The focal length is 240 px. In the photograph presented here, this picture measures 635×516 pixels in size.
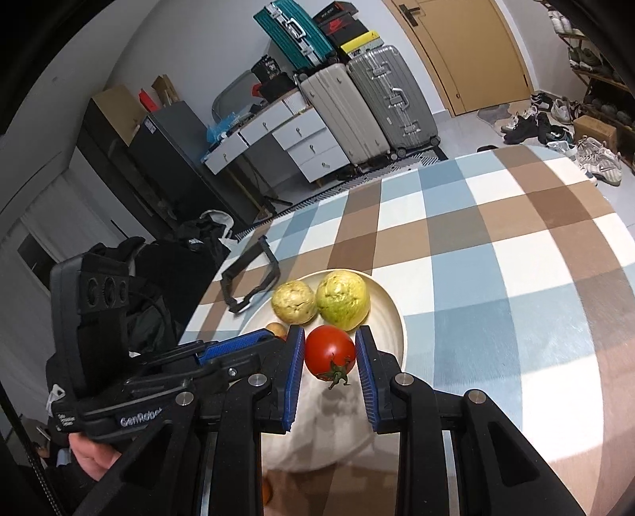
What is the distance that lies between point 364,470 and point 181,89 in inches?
121.58

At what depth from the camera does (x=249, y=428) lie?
0.054 m

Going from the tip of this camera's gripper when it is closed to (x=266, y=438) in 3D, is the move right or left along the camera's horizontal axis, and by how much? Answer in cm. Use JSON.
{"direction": "left", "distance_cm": 6.0}

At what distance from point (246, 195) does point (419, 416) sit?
2.434 metres

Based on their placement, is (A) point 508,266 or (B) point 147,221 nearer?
(A) point 508,266

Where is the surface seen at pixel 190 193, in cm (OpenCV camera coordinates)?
(-132.7, -78.4, 197.4)

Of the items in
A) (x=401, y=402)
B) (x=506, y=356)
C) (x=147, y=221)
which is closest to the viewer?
(x=401, y=402)

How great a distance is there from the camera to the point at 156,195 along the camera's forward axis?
2.154 m

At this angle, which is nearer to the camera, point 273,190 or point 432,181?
point 432,181

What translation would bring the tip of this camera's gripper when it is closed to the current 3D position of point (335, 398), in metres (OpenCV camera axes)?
(0.004, 0.070, 0.062)

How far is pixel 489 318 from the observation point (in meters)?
0.164

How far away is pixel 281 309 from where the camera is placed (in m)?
0.247

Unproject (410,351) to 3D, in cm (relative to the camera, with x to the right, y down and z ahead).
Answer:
(6.8, 6.3, 18.8)

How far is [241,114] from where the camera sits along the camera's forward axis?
1747mm

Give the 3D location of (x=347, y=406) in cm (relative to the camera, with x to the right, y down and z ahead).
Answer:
(1.5, 10.8, 17.9)

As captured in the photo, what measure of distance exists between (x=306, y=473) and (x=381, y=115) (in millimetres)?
1941

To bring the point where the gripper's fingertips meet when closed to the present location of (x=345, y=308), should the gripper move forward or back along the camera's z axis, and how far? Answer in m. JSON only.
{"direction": "forward", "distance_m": 0.077}

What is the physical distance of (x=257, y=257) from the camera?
469 millimetres

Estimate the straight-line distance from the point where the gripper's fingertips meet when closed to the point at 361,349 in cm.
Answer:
3.2

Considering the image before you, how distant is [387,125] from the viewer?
1548mm

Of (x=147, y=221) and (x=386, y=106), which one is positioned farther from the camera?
(x=147, y=221)

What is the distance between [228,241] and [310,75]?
1.370 metres

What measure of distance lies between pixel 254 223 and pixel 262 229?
1780 mm

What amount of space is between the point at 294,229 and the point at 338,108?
147.5 cm

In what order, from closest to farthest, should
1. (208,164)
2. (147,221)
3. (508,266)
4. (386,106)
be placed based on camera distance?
(508,266)
(386,106)
(208,164)
(147,221)

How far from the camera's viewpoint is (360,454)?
0.148 metres

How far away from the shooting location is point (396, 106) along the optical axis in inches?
55.90
